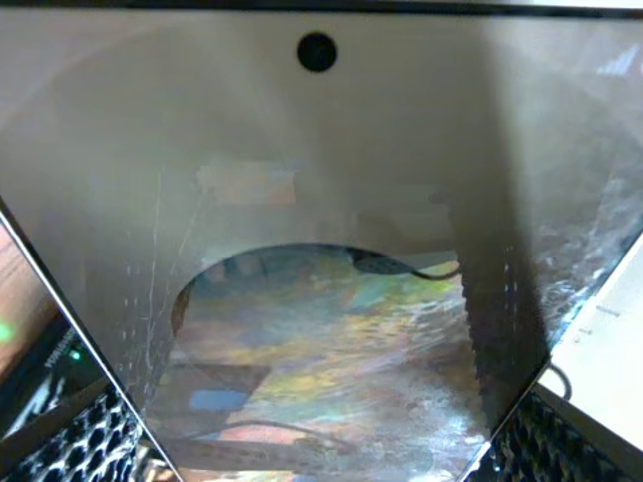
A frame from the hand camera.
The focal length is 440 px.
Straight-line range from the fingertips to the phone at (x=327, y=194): 0.056 metres.
